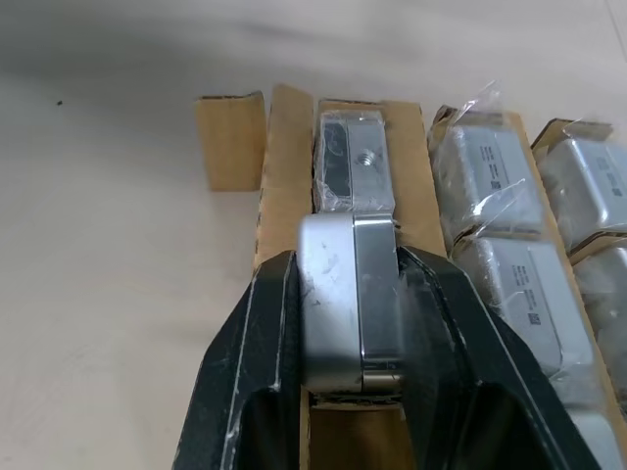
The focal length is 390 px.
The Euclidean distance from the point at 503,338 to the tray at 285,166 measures 3.5 inches.
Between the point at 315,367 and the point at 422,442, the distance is 0.9 inches.
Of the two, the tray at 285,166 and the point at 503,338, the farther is the tray at 285,166.
